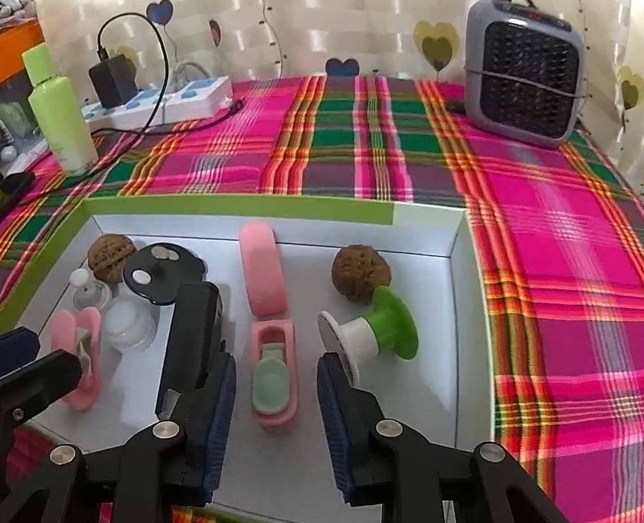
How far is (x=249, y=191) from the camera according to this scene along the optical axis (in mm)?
238

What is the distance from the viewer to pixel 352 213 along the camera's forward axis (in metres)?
0.175

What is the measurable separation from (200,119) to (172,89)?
73 mm

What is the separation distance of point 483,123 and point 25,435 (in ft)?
1.380

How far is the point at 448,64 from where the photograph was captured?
15.78 inches

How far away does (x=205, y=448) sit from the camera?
0.228ft

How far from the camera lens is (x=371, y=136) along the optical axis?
28.8 cm

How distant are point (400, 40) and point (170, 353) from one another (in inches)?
18.71

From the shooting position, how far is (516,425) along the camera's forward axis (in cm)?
12.2

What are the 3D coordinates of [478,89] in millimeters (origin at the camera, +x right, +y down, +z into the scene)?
(147, -156, 265)

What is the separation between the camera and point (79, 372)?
112 mm

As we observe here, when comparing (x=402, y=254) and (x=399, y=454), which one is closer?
(x=399, y=454)

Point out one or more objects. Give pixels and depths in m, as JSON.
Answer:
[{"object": "grey heater", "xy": [527, 74], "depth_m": 0.233}, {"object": "black box", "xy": [194, 338], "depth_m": 0.130}, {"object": "green insert", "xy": [273, 378], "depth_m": 0.123}, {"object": "pink bar", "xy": [262, 268], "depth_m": 0.159}]

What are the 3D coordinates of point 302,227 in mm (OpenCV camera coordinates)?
(-10, -18, 186)

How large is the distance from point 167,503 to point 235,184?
22.1 centimetres

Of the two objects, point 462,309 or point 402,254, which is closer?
point 462,309

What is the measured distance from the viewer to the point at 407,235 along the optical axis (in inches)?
7.07

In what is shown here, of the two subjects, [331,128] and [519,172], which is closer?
[519,172]
